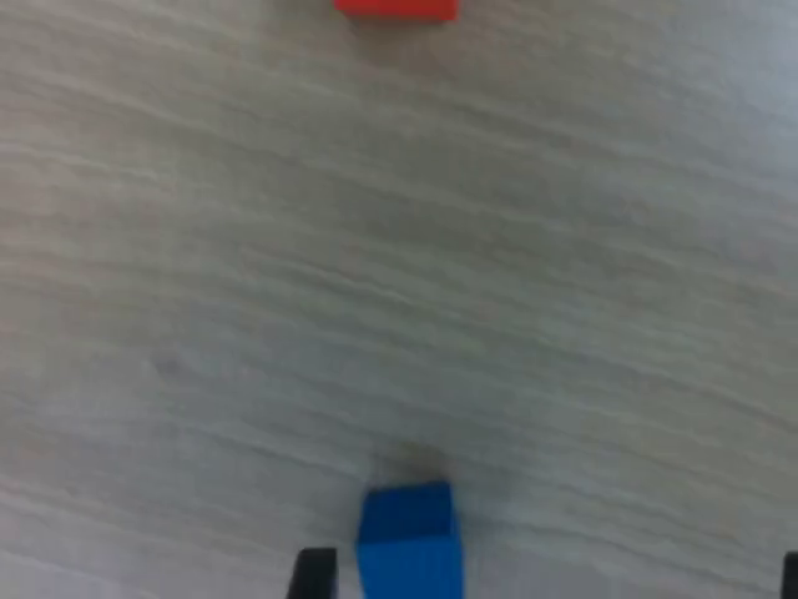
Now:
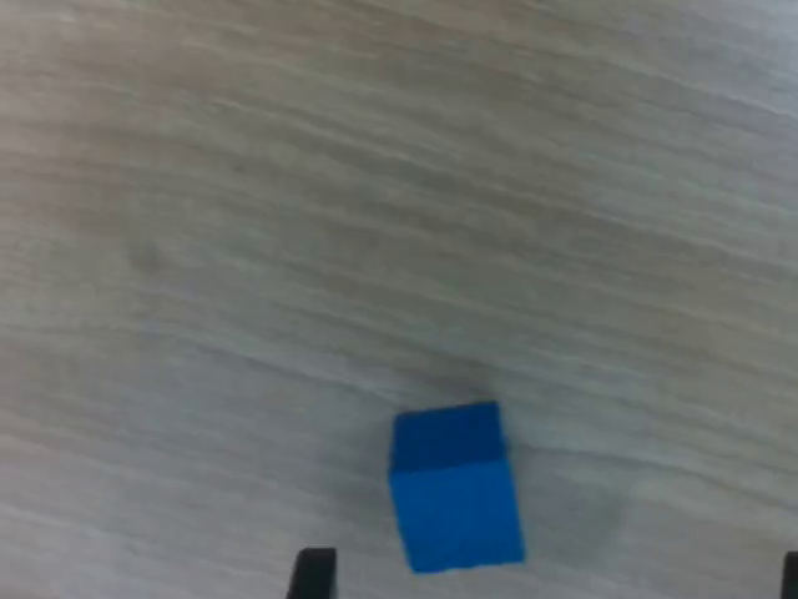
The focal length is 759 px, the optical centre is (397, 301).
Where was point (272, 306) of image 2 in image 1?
[269, 403]
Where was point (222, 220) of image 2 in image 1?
[231, 336]
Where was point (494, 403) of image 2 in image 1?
[446, 484]
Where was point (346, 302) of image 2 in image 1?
[329, 401]
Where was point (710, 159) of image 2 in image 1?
[618, 299]
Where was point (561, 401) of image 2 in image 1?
[504, 483]
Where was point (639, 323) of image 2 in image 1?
[566, 423]
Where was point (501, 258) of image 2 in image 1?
[455, 370]
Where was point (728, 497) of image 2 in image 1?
[641, 562]
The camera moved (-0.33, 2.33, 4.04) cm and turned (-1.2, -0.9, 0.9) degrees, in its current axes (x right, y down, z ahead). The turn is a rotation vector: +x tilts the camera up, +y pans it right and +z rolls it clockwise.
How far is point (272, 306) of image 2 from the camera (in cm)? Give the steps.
Match in image 1: (269, 403)
Lens distortion: small
Corrected for the turn = (269, 403) rotated by (1.2, 0.9, -0.9) degrees = (283, 389)
Parallax in y = 389 - 306 = 83 px
Pixels from centre = 389 - 301 = 88 px
Depth = (focal length × move down - pixels from centre × move ahead) / parallax = (759 × 2.33 - 88 × 4.04) / 83 = (1768.47 - 355.52) / 83 = 1412.95 / 83 = 17.0 cm
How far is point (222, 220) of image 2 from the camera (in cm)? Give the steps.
Match in image 1: (231, 336)
Lens distortion: small
Corrected for the turn = (231, 336) rotated by (1.2, 0.9, -0.9) degrees = (244, 322)
Parallax in y = 322 - 220 = 102 px
Pixels from centre = 322 - 301 = 21 px
Depth = (focal length × move down - pixels from centre × move ahead) / parallax = (759 × 2.33 - 21 × 4.04) / 102 = (1768.47 - 84.84) / 102 = 1683.63 / 102 = 16.5 cm
